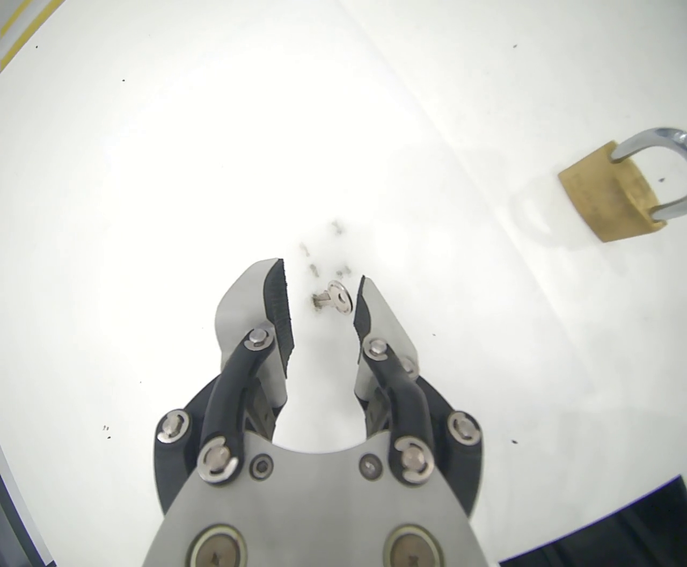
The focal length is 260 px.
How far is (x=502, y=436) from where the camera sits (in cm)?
13.5

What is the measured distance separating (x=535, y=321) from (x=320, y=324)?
0.119 meters

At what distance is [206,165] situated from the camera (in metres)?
0.173

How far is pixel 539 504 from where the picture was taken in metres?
0.131

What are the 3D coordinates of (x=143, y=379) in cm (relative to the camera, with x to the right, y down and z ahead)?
(-12.9, 6.6, 17.7)

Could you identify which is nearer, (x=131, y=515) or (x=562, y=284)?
(x=562, y=284)

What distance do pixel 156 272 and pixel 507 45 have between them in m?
0.268

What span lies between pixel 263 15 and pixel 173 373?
0.260 m

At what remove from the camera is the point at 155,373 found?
6.91 inches

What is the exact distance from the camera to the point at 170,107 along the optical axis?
7.13 inches

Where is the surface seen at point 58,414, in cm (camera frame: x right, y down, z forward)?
(-22.1, 10.6, 19.3)

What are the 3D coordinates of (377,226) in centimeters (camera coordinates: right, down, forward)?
(3.0, -3.5, 15.0)

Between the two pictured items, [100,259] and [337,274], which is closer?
[337,274]

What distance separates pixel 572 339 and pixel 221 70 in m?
0.280

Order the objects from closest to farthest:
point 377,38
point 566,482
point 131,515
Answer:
point 566,482, point 377,38, point 131,515

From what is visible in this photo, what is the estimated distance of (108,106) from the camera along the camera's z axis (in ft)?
0.633

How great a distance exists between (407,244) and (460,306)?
0.149 ft

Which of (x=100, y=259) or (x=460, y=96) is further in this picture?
(x=100, y=259)

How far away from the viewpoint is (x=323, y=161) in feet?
0.518

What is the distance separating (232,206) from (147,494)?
0.218 metres

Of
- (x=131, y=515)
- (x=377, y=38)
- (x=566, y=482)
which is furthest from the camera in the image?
(x=131, y=515)

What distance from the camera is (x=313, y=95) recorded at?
6.33 inches

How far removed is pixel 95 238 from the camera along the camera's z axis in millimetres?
190
